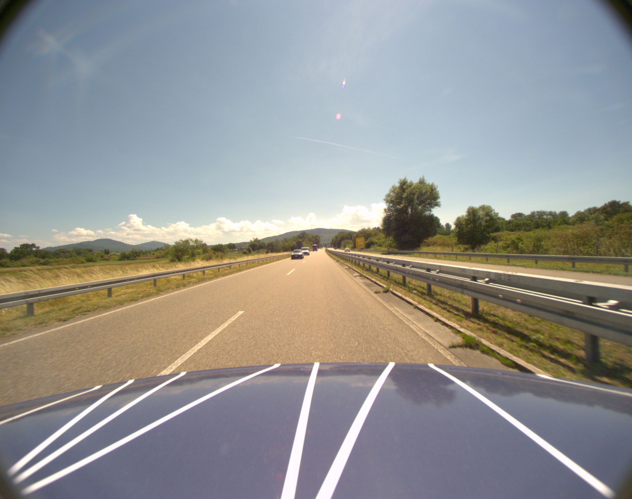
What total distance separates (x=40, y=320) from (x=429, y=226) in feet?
153

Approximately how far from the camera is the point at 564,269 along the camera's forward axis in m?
12.3

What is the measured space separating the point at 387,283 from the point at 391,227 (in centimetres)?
3631

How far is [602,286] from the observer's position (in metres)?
8.11

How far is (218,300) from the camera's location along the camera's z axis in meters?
7.71

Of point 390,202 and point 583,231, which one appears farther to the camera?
point 390,202

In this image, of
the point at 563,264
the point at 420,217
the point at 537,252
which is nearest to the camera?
the point at 563,264

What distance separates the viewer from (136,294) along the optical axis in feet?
27.5

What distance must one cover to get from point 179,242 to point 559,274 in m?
56.4

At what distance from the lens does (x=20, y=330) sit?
4.91m

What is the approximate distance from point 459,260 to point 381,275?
1343cm

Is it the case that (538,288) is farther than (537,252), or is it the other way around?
(537,252)

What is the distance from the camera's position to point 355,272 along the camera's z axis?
47.4 feet

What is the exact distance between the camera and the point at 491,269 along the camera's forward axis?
47.4 ft

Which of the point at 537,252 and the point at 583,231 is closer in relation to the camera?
the point at 583,231

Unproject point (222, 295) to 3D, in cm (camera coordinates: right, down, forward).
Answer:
(-363, 166, 845)

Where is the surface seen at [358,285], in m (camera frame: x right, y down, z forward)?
(1.80, 1.50, 9.76)

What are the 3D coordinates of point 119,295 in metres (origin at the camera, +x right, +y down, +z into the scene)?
(-8.23, 1.83, 9.22)

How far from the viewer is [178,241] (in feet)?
160

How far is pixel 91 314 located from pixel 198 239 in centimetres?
4804

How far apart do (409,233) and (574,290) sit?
3449cm

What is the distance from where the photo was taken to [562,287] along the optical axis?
8156mm

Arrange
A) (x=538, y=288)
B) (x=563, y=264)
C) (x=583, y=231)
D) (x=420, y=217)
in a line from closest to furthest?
1. (x=538, y=288)
2. (x=563, y=264)
3. (x=583, y=231)
4. (x=420, y=217)
